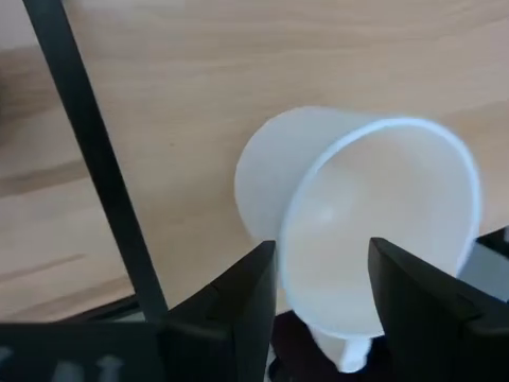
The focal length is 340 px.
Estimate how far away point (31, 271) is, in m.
0.31
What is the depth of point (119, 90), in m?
0.16
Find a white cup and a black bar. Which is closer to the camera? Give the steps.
White cup: at (407, 166), depth ≈ 16.3 cm
Black bar: at (49, 20), depth ≈ 12.8 cm
Compare the depths: 12.8 < 16.3
Closer: black bar
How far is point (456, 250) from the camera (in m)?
0.15
